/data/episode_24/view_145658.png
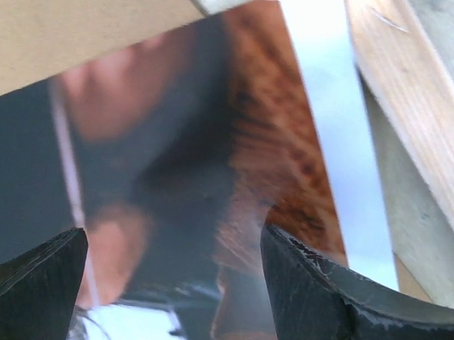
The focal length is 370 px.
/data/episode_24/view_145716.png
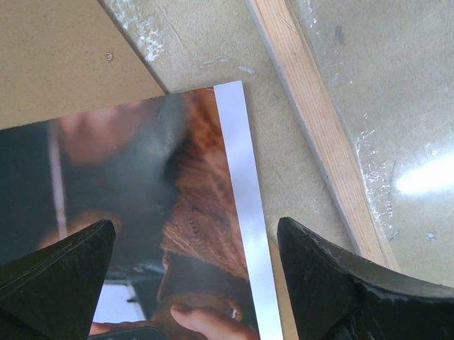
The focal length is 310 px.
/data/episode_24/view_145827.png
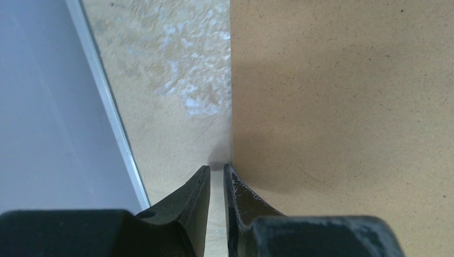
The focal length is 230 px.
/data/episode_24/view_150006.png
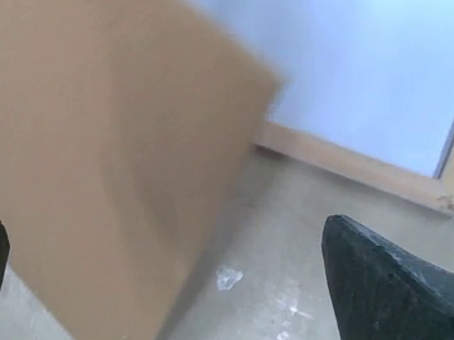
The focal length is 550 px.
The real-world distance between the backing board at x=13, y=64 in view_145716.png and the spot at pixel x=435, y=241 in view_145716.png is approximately 11.3 inches.
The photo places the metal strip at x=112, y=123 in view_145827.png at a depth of 6.1 inches.
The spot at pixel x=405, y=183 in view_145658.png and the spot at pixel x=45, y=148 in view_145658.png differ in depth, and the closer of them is the spot at pixel x=405, y=183 in view_145658.png.
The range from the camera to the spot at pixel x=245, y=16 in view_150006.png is 13.8 inches.
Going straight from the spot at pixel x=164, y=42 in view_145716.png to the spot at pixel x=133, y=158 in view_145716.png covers 2.8 inches.
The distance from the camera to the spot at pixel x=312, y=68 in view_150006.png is 13.3 inches.
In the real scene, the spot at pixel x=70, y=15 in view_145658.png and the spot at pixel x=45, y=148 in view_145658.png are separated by 2.4 inches, point to point.
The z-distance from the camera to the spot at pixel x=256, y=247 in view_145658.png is 6.3 inches.
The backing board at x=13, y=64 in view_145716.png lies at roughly 7.0 inches from the camera.
